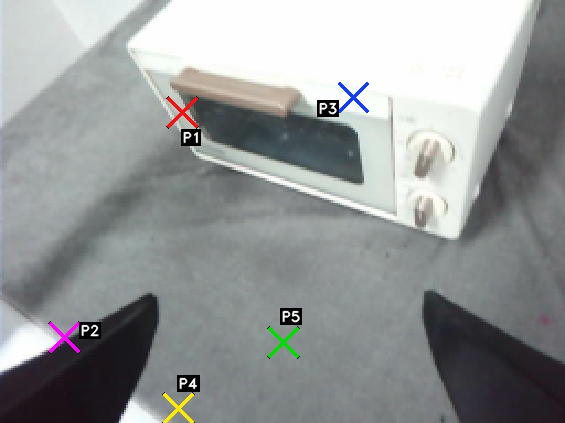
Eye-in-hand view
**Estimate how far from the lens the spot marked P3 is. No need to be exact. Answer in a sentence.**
The estimated depth of the spot marked P3 from the camera is 0.32 metres.

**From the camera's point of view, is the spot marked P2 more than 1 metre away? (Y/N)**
N

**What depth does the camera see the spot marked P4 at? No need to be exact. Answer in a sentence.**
The spot marked P4 has a depth from the camera of 0.40 metres.

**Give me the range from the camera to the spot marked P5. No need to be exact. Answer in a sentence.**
Seen from the camera, the spot marked P5 lies at a depth of 0.42 metres.

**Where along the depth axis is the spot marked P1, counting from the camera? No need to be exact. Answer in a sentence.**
In camera coordinates, the spot marked P1 has a depth of 0.50 metres.

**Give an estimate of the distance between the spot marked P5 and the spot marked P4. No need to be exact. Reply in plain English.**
Straight-line distance, the spot marked P5 to the spot marked P4: 0.12 metres.

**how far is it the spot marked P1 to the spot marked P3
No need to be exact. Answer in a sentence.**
The distance separating the spot marked P1 and the spot marked P3 is roughly 0.26 metres.

